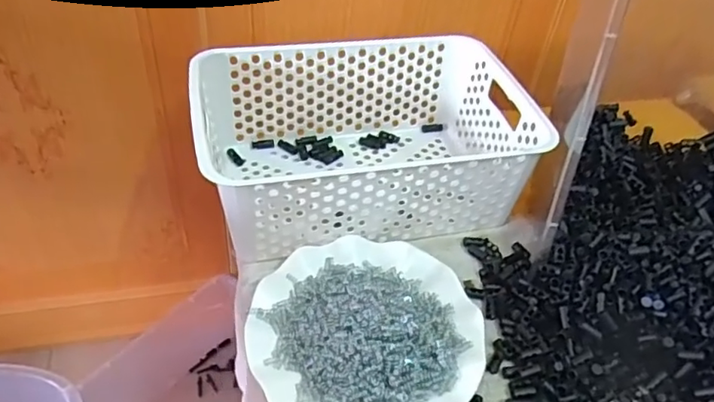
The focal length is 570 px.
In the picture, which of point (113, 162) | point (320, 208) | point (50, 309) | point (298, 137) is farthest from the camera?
point (50, 309)

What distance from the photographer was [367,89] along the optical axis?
63.1cm

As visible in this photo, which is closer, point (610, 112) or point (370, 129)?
point (610, 112)

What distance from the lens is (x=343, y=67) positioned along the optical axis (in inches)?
23.91

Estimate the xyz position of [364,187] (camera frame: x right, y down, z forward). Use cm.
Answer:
(0.6, -1.1, 47.0)

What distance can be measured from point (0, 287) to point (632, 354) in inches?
32.96

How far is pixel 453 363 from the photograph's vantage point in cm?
43.2

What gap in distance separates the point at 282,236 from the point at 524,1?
45.3cm

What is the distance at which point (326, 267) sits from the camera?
503mm

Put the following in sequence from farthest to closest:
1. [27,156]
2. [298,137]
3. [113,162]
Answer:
[113,162]
[27,156]
[298,137]

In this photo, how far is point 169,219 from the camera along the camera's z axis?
33.50 inches

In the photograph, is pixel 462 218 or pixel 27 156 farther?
pixel 27 156

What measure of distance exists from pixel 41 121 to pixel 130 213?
0.199 meters

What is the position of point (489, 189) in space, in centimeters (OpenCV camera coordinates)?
(12.0, -1.1, 51.8)

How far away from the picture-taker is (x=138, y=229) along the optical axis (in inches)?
33.45

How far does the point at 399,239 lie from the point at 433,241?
0.125ft

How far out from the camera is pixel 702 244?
1.555 ft

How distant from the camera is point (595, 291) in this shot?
477 millimetres

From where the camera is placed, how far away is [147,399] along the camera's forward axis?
0.922 metres

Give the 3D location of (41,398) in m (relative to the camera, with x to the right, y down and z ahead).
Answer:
(-0.382, 0.239, 0.691)

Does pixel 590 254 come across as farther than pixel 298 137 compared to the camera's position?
No

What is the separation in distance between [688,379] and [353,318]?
26.5 cm

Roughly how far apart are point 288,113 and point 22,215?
17.47 inches
